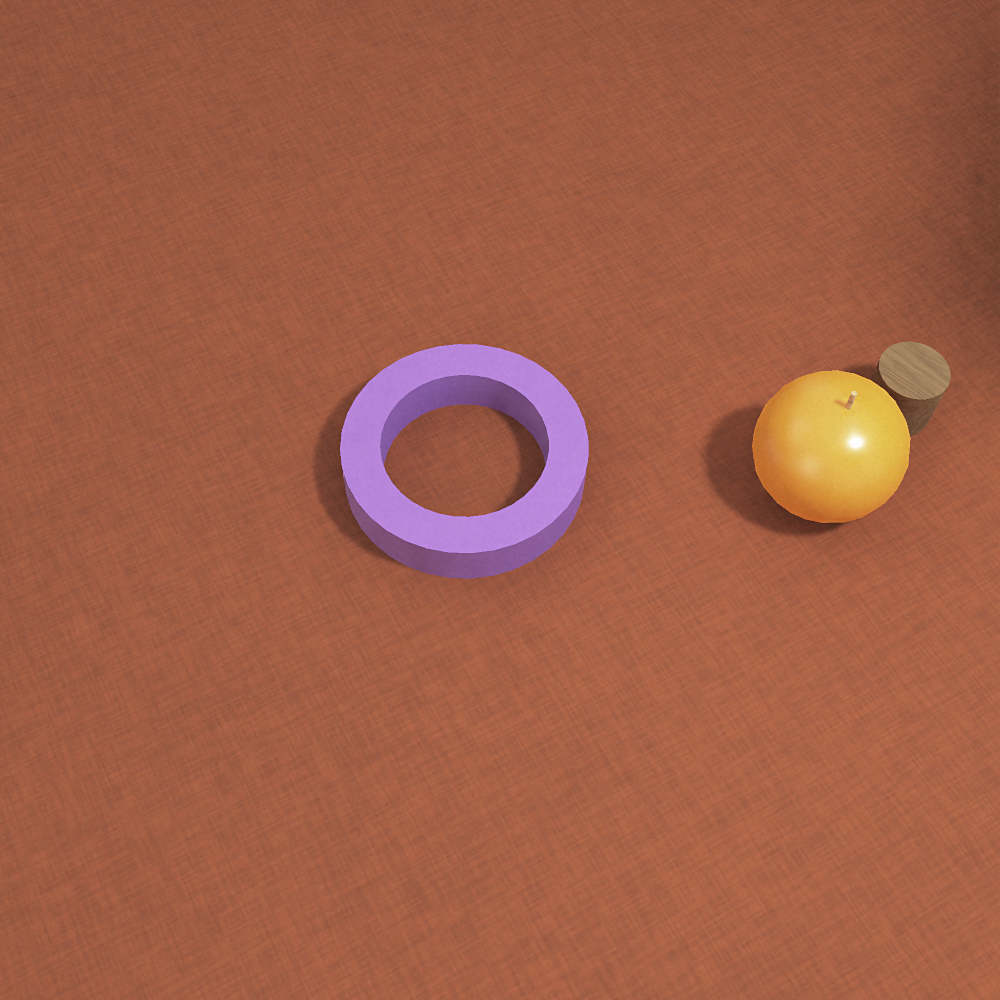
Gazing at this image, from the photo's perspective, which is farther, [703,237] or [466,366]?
[703,237]

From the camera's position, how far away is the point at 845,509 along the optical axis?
0.551 metres

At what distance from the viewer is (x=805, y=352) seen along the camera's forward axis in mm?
636

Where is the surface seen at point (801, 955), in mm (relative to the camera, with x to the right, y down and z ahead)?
(115, 174, 490)

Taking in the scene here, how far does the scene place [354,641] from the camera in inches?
21.75

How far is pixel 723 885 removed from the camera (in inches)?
19.80

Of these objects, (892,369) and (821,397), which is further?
(892,369)

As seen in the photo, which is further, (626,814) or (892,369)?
(892,369)

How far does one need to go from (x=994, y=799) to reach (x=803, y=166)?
0.355 m

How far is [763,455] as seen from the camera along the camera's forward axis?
56.0cm

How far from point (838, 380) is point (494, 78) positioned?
299mm

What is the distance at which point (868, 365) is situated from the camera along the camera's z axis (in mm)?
633

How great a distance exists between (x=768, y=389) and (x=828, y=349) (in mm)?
41

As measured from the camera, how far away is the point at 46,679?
54.1 centimetres

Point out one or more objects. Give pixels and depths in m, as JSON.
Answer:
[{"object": "cylinder", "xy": [913, 380], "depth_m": 0.589}]

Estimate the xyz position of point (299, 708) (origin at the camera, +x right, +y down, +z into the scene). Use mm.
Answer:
(-84, 87, 536)

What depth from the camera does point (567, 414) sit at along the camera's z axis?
0.585 meters

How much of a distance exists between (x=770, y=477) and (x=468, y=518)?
0.437 feet
